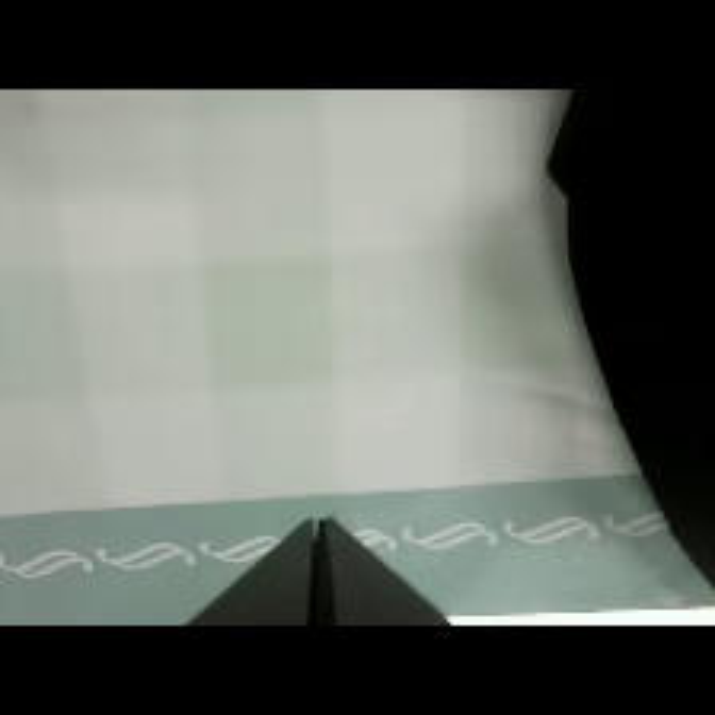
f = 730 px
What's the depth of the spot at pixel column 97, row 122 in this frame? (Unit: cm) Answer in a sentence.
It's roughly 21.8 cm from the lens.

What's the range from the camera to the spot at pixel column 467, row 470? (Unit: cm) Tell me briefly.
Approximately 26.4 cm.

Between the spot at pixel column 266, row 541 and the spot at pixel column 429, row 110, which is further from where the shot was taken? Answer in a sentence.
I'd go with the spot at pixel column 266, row 541.

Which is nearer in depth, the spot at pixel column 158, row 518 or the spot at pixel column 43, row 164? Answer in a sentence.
The nearer one is the spot at pixel column 43, row 164.

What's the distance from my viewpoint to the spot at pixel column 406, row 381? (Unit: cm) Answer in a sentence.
The depth is 25.1 cm.

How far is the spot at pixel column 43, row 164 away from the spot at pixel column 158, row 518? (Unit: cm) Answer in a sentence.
It's about 12.4 cm.

